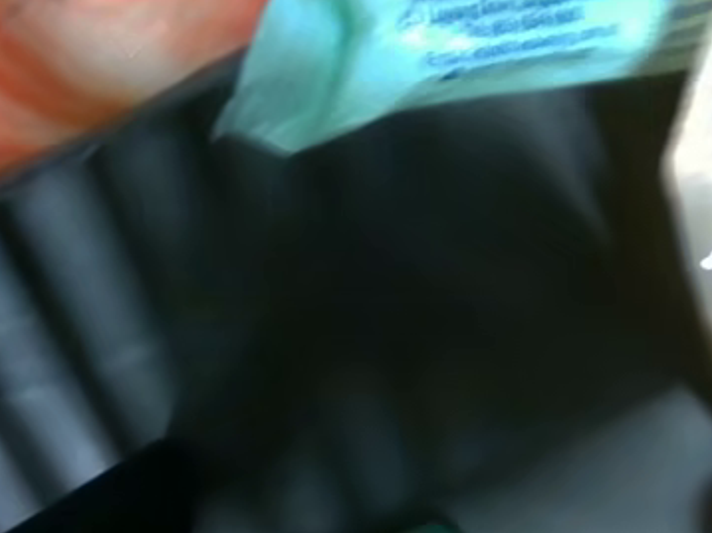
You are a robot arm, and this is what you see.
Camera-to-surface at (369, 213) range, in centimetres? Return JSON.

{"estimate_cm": 9.7}

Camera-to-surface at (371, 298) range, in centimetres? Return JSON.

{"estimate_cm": 10.0}

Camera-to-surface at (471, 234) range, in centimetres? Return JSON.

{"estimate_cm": 9.8}

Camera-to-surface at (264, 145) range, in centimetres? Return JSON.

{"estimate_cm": 9.4}

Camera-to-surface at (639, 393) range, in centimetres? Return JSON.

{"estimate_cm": 10.5}

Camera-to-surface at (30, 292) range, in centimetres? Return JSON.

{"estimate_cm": 9.7}

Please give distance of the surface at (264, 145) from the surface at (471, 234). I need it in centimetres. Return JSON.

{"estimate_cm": 3.3}

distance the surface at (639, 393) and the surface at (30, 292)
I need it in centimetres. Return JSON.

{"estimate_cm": 9.5}

